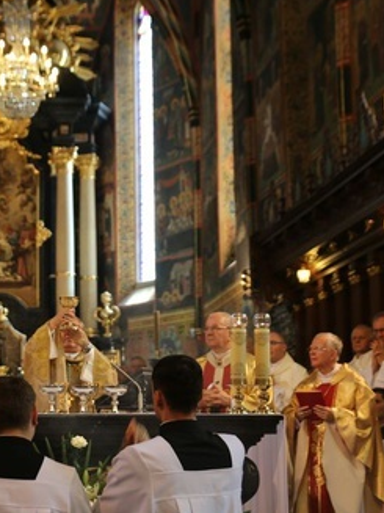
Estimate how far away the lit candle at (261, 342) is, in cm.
665.6
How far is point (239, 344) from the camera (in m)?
6.664
